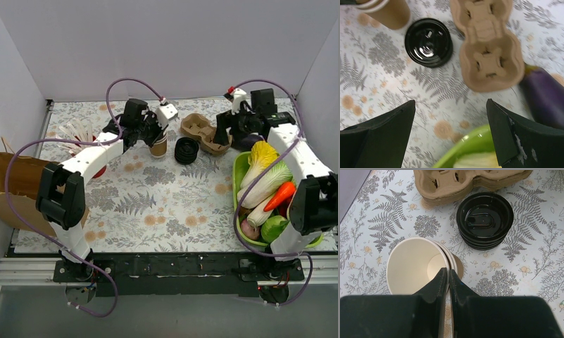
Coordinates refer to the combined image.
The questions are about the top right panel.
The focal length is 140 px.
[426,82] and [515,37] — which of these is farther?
[426,82]

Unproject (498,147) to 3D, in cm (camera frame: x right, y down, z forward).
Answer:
(3.8, 5.1, 11.4)

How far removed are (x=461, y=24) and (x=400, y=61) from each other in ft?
0.62

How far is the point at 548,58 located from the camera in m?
0.28

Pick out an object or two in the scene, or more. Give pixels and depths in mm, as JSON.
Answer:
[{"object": "eggplant", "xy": [544, 101], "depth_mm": 229}]

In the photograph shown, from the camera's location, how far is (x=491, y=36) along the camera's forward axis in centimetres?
23.7

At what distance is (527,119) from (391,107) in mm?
343

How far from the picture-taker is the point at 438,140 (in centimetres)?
33.7

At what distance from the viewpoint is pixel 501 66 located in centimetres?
27.2

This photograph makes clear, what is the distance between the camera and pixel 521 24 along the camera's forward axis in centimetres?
29.0

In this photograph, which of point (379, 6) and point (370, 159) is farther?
point (379, 6)

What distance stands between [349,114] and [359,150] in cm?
42.0

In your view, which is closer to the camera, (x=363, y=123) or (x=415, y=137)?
(x=363, y=123)

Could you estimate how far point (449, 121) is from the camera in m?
0.33

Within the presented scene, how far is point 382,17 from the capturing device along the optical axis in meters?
0.26

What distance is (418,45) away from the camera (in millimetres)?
271

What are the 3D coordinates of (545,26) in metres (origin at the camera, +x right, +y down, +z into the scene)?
(0.193, -0.122, 0.281)

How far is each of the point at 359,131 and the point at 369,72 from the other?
14.11 inches
